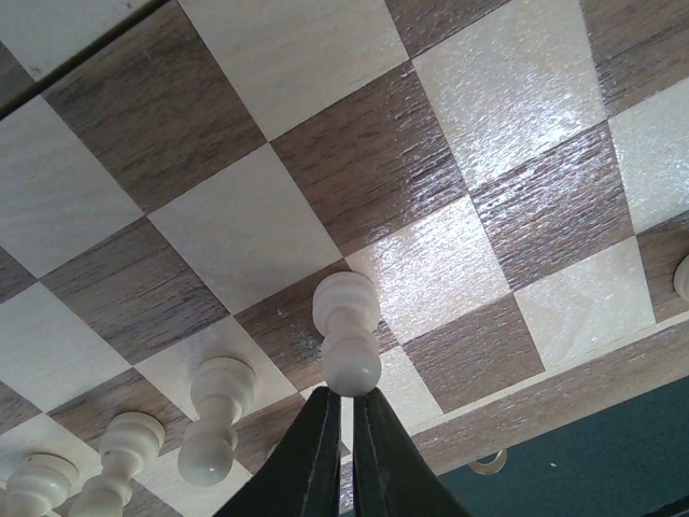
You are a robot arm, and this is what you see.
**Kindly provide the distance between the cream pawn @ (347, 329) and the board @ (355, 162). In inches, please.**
1.3 in.

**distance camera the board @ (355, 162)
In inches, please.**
3.4 in.

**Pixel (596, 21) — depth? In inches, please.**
3.0 in.

